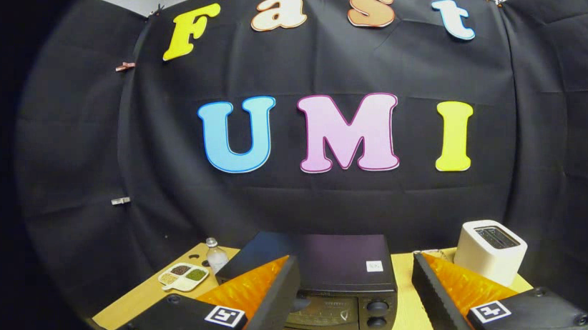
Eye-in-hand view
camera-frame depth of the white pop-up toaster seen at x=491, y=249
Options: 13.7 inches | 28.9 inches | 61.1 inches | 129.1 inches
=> 13.7 inches
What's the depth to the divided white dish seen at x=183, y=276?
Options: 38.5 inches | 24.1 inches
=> 24.1 inches
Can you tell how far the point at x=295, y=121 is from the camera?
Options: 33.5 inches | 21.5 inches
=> 33.5 inches
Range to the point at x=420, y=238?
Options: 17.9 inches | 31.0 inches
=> 31.0 inches
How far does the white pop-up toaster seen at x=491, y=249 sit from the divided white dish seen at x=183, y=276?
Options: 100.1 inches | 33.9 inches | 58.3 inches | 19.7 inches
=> 33.9 inches
